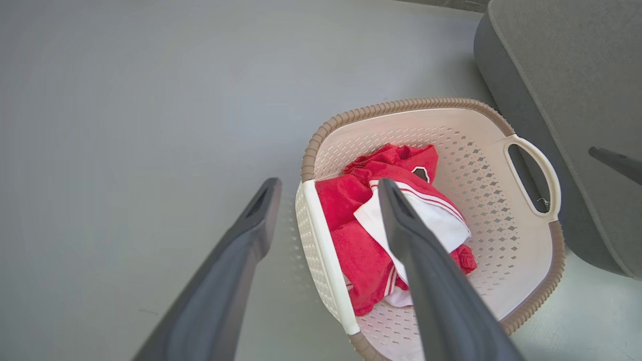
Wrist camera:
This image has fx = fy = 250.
**How far back from the lens is the surface at column 124, row 101?**
about 31.1 centimetres

**Camera distance of the surface at column 111, row 61?**
about 32.1 centimetres

**please estimate depth for the surface at column 590, row 237**
about 28.3 centimetres

